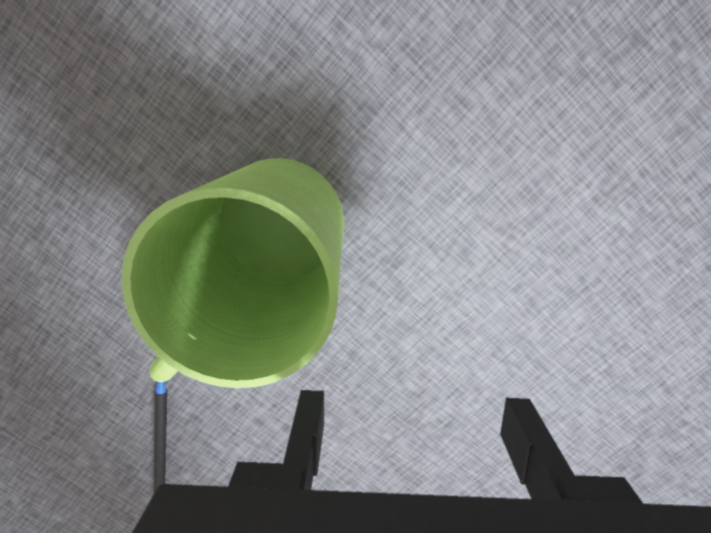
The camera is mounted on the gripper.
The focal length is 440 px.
On which side, left or right, of the fingers is the pen at (160, 434)?
left
On which side, left or right, of the fingers is the mug at (238, 275)?
left
On which side, left or right, of the fingers is point (18, 237)?
left
On which side, left or right, of the fingers is point (37, 72)?
left
On which side, left or right, of the fingers is point (262, 182)?
left
How far should I advance the hand so its fingertips are level with the mug at (238, 275)? Roughly is fine.
108 mm
how much further does the gripper need to advance to be level with point (262, 182)
Roughly is fine.
39 mm
